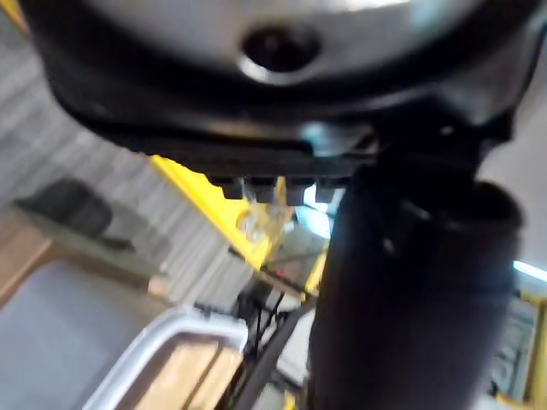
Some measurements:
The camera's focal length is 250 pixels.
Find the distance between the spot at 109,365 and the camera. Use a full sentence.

The estimated depth of the spot at 109,365 from the camera is 36.3 cm.

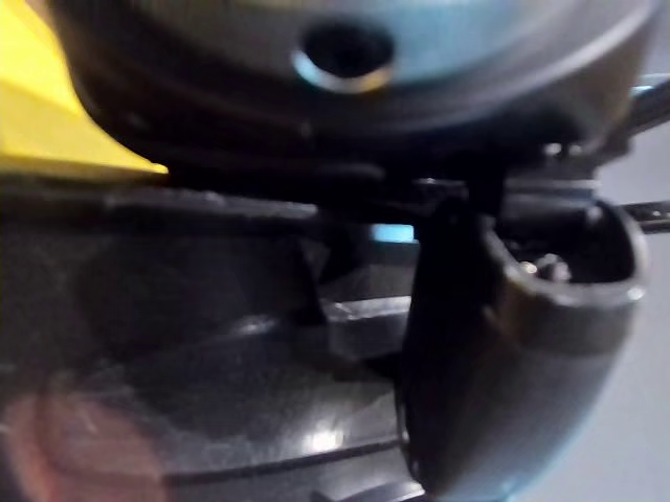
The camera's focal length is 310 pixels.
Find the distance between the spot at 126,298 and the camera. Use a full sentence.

The estimated depth of the spot at 126,298 from the camera is 7.2 cm.

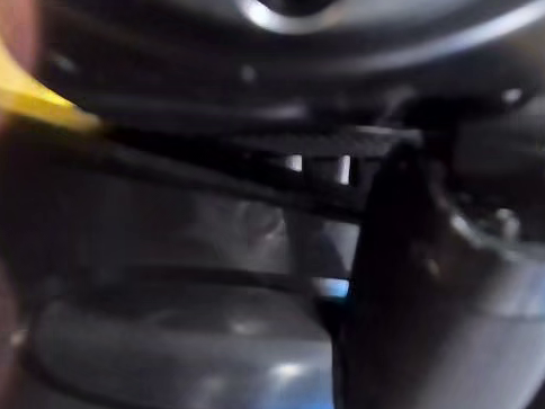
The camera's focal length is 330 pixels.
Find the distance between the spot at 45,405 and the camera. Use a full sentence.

The estimated depth of the spot at 45,405 from the camera is 8.8 cm.

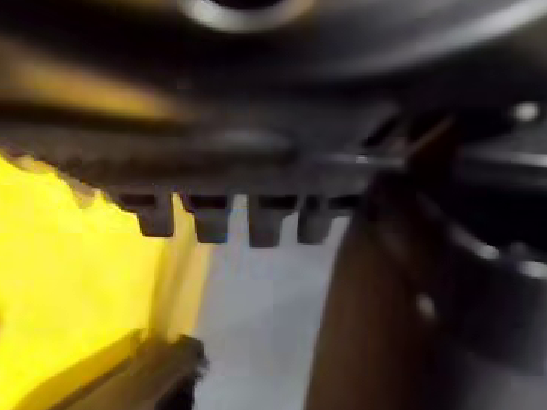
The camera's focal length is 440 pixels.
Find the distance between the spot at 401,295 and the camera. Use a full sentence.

The estimated depth of the spot at 401,295 from the camera is 5.3 cm.

